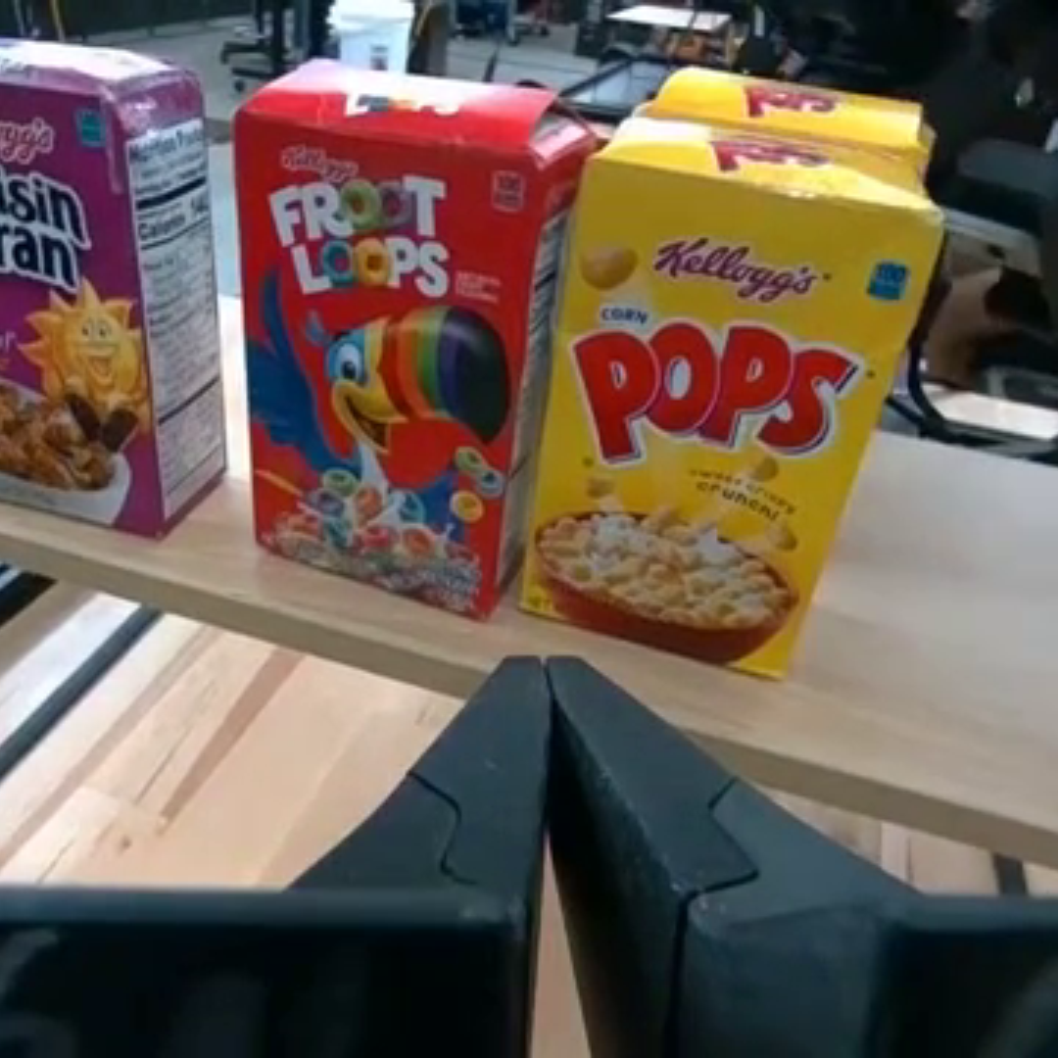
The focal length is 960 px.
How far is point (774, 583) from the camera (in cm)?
23.2
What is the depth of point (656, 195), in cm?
19.6
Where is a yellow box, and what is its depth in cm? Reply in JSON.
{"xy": [756, 239], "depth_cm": 19.4}
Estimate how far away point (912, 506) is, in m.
0.33
